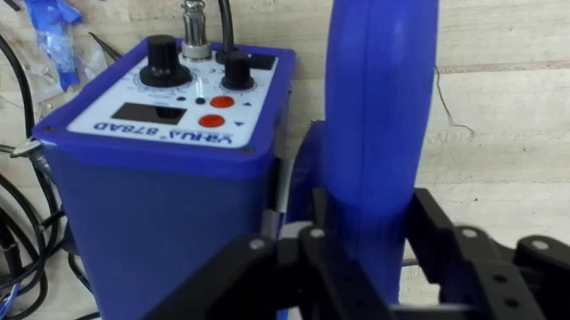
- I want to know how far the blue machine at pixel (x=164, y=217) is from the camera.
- The depth is 186mm.
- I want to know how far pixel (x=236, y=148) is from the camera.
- The depth is 171mm.
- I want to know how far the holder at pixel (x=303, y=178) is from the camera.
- The depth is 203mm.
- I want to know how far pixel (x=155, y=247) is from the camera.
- The depth is 198mm.
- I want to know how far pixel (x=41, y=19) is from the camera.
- The depth is 277mm.
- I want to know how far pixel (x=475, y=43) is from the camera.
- The depth is 261mm.
